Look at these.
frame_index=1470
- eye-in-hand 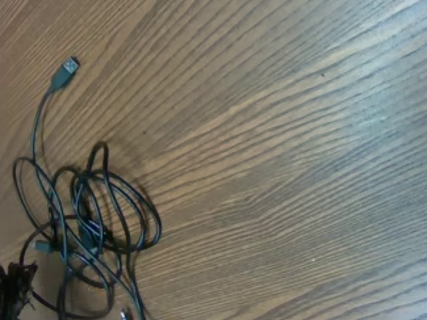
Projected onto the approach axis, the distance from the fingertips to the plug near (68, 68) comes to 35 centimeters.
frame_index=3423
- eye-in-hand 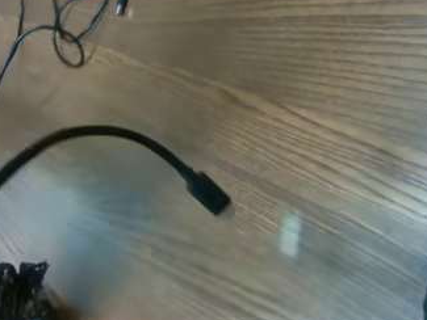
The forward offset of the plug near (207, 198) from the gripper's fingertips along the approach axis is 30 centimeters.
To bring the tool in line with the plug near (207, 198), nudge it left.
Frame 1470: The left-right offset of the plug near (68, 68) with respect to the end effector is 17 centimeters left.
